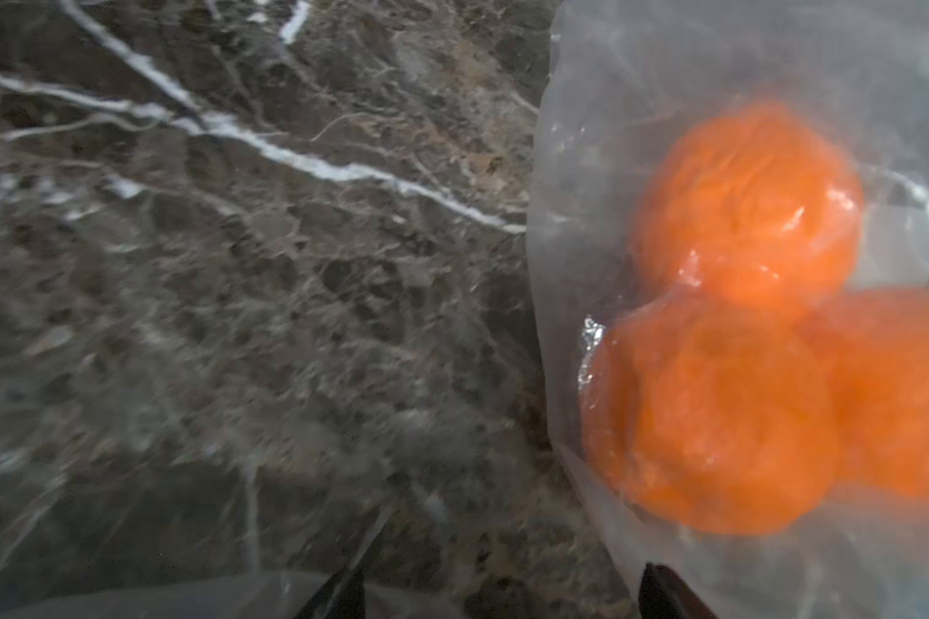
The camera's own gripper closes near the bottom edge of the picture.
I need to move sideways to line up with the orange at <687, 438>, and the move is 5 centimeters to the right.
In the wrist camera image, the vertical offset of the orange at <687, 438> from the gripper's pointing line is 2 centimeters up.
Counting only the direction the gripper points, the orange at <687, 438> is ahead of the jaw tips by 3 centimeters.
